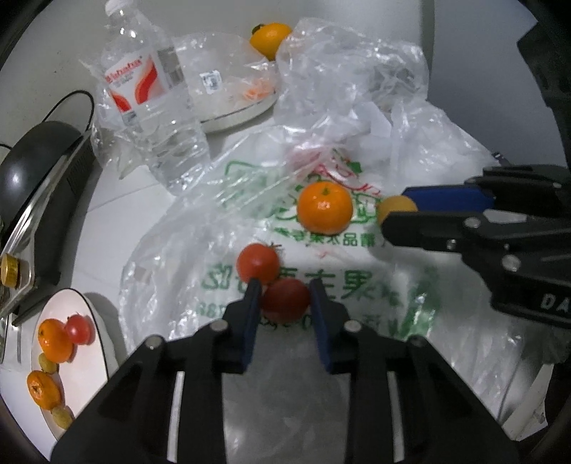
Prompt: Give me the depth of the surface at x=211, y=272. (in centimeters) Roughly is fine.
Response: 15 centimeters

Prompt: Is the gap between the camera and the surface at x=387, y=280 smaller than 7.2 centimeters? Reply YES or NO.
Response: NO

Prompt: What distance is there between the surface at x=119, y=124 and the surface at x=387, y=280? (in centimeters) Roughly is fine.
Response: 32 centimeters

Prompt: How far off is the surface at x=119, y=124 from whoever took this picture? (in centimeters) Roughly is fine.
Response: 19 centimeters

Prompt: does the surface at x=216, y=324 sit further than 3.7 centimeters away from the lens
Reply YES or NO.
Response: YES

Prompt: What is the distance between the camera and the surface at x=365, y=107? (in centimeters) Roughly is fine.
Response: 14 centimeters

